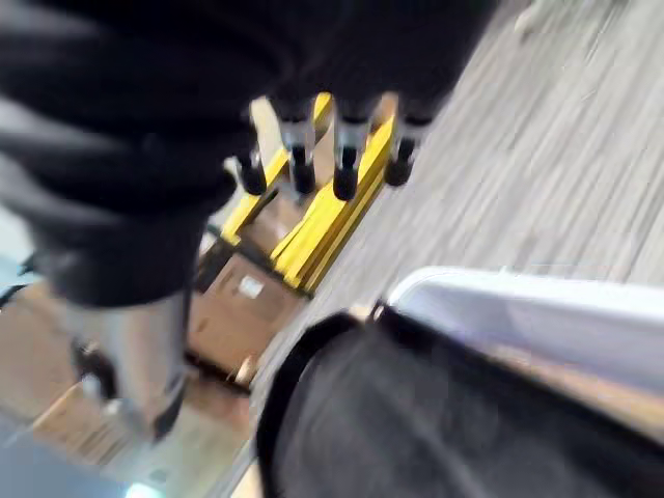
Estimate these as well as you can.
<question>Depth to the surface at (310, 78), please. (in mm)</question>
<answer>Along the camera's viewing axis, the surface at (310, 78) is 76 mm out.</answer>
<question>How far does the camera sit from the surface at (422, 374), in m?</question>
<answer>Looking through the camera, the surface at (422, 374) is about 0.235 m away.</answer>
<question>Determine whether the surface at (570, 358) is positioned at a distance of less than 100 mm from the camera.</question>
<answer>No.</answer>
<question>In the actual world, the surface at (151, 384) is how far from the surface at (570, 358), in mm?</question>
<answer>The straight-line distance between the surface at (151, 384) and the surface at (570, 358) is 342 mm.</answer>
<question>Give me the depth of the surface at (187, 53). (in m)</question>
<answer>The surface at (187, 53) lies at roughly 0.065 m from the camera.</answer>
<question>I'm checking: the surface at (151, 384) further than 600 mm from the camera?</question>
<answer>No.</answer>
